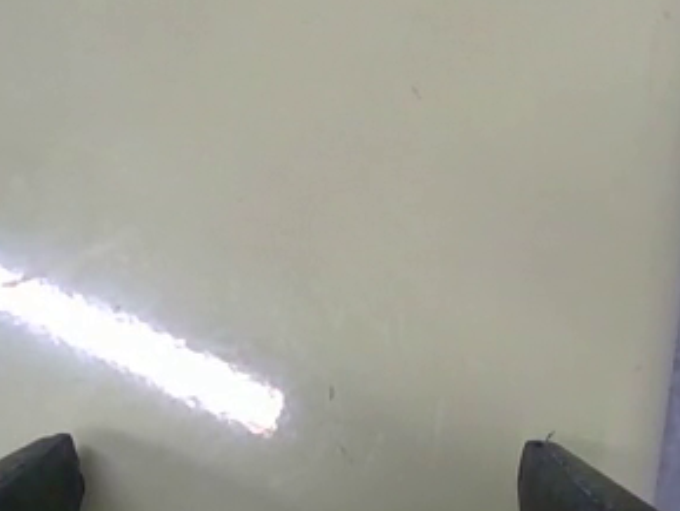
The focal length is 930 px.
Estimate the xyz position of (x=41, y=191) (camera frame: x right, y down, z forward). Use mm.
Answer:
(-52, -11, 161)

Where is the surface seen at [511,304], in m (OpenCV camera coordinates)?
(0.029, 0.008, 0.156)

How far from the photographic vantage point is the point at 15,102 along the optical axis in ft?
0.541

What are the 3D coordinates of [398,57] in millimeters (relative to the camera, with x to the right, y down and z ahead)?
(10, -34, 168)

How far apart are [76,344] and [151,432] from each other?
0.064 ft

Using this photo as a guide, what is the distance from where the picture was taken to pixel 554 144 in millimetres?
164

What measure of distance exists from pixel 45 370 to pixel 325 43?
0.245 ft

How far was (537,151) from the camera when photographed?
0.536 feet

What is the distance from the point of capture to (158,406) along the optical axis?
151 millimetres

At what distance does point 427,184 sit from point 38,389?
7.4 cm

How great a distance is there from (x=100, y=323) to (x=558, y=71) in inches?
3.57

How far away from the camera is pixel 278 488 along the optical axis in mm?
148

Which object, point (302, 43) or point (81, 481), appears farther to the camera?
point (302, 43)

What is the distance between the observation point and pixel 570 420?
5.95 inches

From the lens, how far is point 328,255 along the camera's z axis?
0.158 meters

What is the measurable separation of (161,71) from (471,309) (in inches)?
2.70

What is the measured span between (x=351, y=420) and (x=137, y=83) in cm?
7.0

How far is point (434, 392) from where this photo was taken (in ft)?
0.500

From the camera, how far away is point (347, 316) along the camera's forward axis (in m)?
0.156

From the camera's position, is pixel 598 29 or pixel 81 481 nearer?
pixel 81 481
